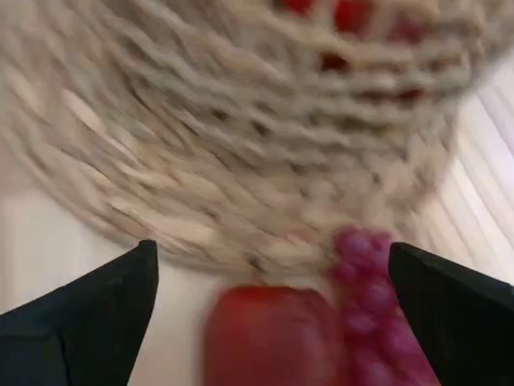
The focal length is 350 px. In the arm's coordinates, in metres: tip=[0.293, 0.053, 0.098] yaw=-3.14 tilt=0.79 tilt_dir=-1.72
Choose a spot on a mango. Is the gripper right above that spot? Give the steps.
Mango: pixel (260, 332)
Going straight down, the gripper lands at: (251, 284)
Gap right in the image ~ 0.003 m
Gap up in the image ~ -0.021 m
Image right, in the arm's axes = (cos(yaw), sin(yaw)) = (cos(-3.14), sin(-3.14)) = (-1.000, -0.002)
Image up, in the arm's axes = (-sin(yaw), cos(yaw)) = (0.002, -1.000)
Move = gap right * image right + gap up * image up = 0.003 * (-1.000, -0.002) + (-0.021) * (0.002, -1.000) = (-0.003, 0.021) m
New position = tip + move = (0.293, 0.053) + (-0.003, 0.021) = (0.290, 0.074) m
Distance to move = sqrt((-0.003)**2 + 0.021**2) = 0.021 m
Lined up (within 0.02 m)? 0.021 >= 0.02, so no
